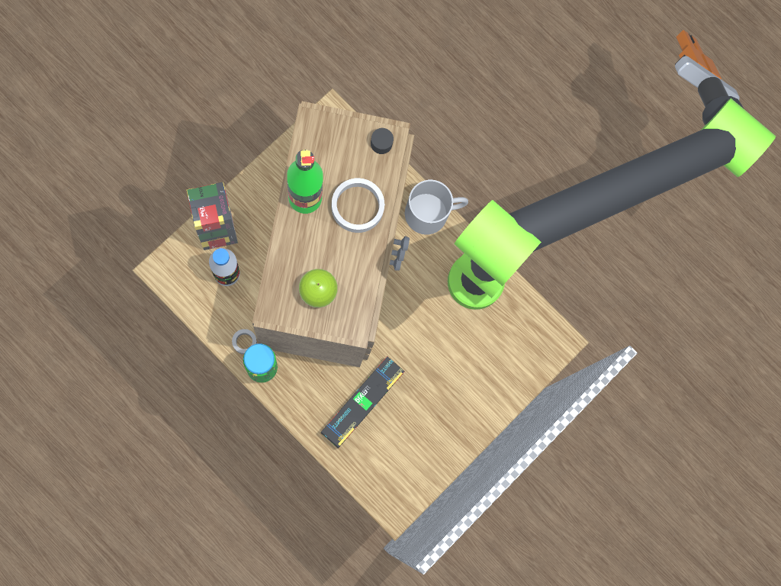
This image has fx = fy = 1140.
(1) how far between the cylinder at x=381, y=140 and the point at x=411, y=221
Give it in metres. Tell me briefly.
Solution: Roughly 0.28 metres in a straight line.
(2) Compute the depth of the bottle at x=224, y=266 in camera coordinates. Give it in metres. Tell me briefly.
Solution: It's 2.14 metres away.
(3) the depth at the cylinder at x=381, y=140 (metres)? Tell me briefly.
Solution: Roughly 2.03 metres.
(4) Would you say the point at x=723, y=378 is behind the jar at x=260, y=362, depth-wise, from the camera's view?
Solution: Yes
